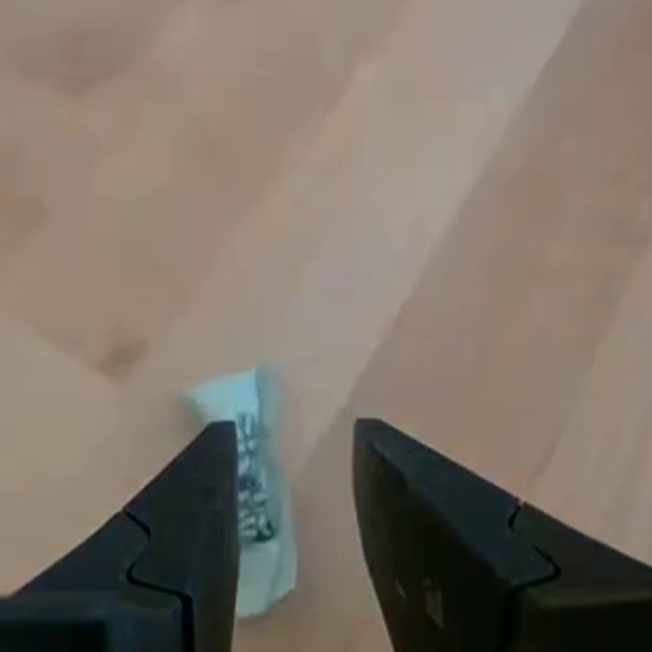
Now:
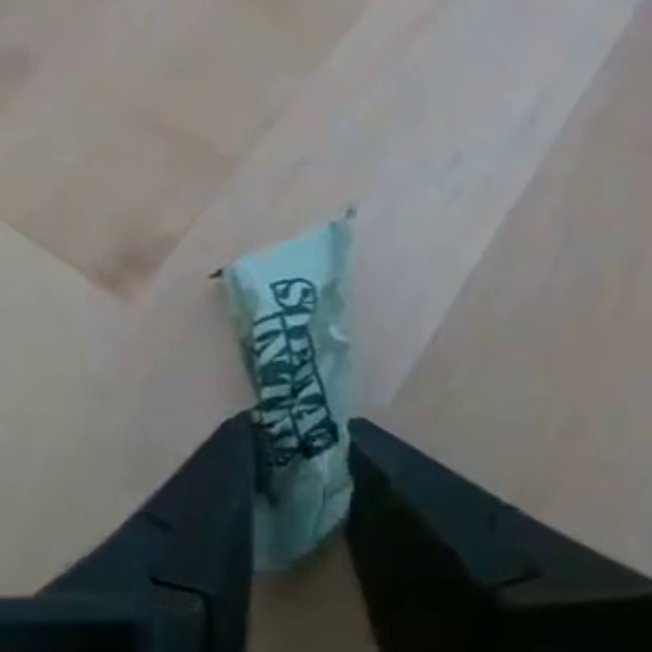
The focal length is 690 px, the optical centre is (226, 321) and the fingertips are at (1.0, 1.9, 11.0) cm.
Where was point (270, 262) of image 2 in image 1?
[218, 395]
